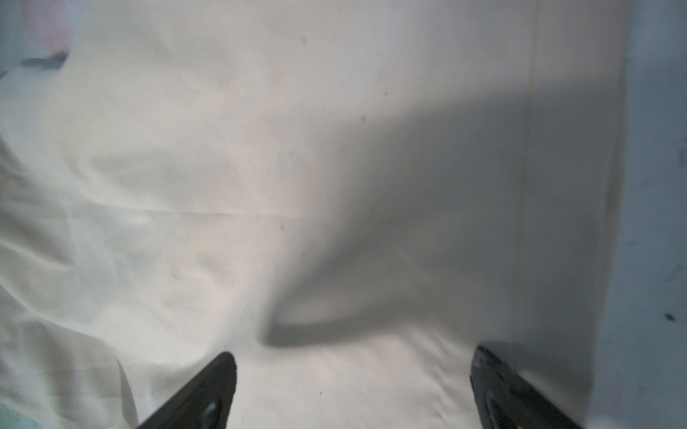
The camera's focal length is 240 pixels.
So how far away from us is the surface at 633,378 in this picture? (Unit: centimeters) About 8 cm from the camera.
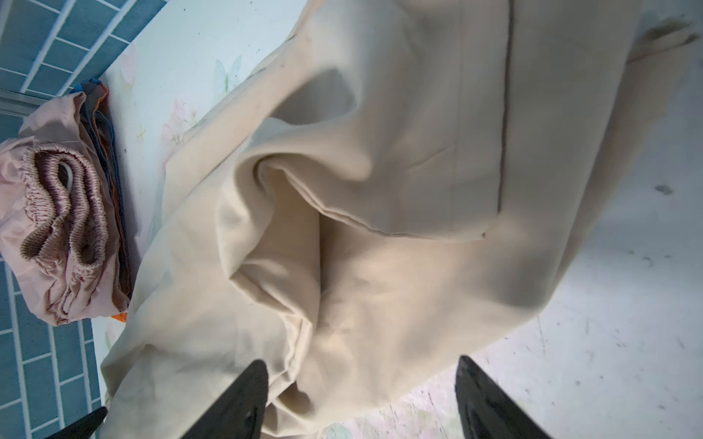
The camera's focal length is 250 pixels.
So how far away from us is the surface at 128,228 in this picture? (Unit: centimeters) About 38 cm from the camera.
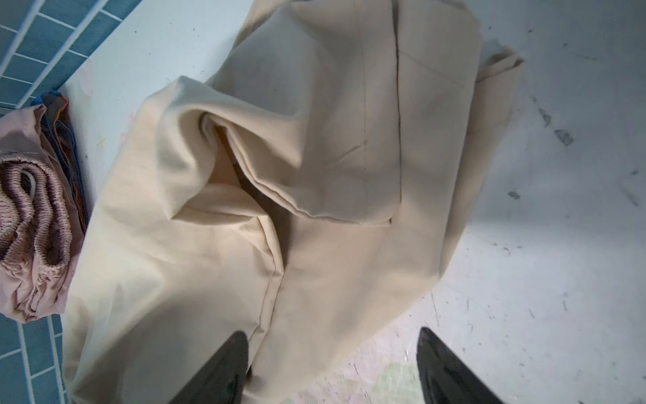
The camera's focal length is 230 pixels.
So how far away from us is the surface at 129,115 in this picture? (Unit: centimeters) About 30 cm from the camera.
